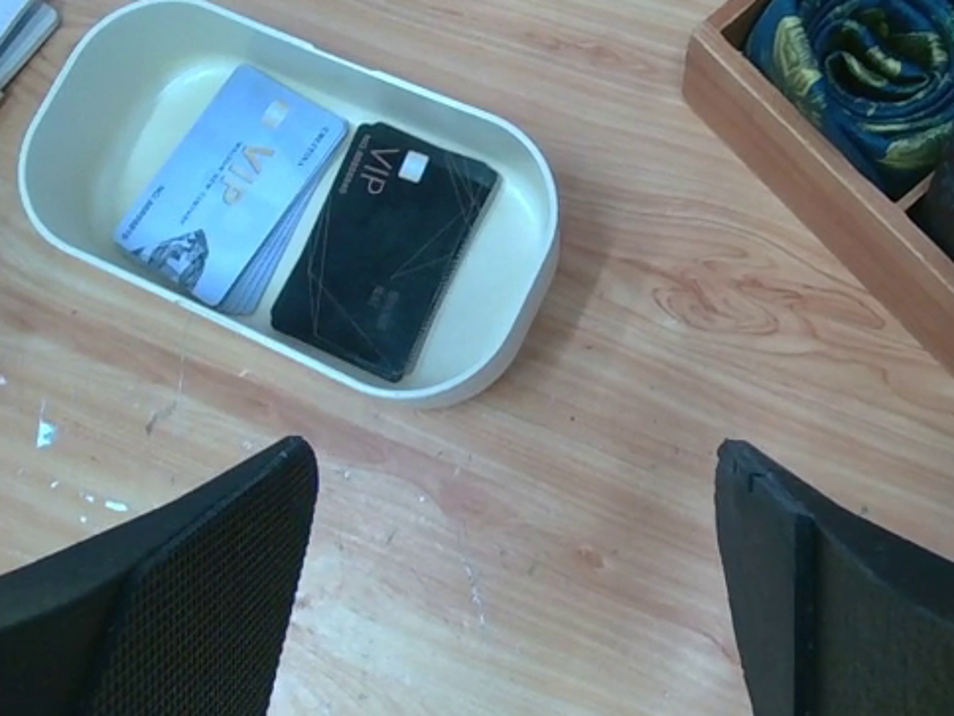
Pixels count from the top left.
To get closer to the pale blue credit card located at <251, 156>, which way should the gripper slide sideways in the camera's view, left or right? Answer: left
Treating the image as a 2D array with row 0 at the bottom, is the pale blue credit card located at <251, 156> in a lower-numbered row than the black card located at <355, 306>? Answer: no
